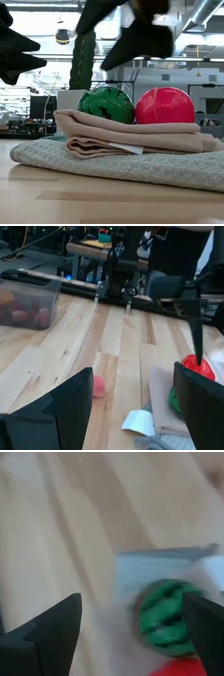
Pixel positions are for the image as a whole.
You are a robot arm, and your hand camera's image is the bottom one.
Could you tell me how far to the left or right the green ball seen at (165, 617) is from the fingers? Right by 2.6 cm.
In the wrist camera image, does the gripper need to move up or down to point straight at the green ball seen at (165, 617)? Down.
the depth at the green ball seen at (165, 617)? 13.9 cm.
